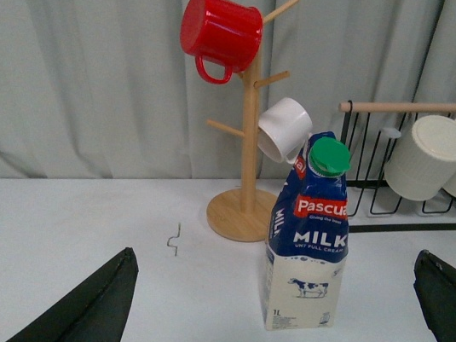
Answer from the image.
<question>For alignment with the cup at x=220, y=30, how should the TCP move across and up or down in its own frame, in metres?</question>
<answer>Move 0.027 m to the left and 0.029 m up.</answer>
<question>In which direction and by how much should the end effector translate sideways to align with the small white glossy mug at x=429, y=154, in metres?</question>
<answer>0.224 m to the right to line up with the small white glossy mug at x=429, y=154.</answer>
<question>How far away does the green cap at x=328, y=154 sit from the point where this was shot, in metres?</question>
<answer>I'd estimate 0.265 m.</answer>
